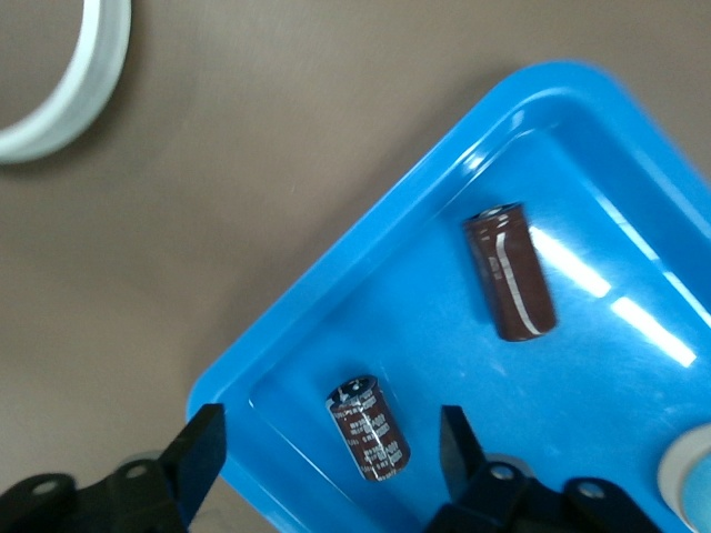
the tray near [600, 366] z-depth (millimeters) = 228
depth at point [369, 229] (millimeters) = 191
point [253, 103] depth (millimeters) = 218
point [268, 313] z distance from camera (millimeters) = 204
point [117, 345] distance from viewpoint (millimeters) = 250
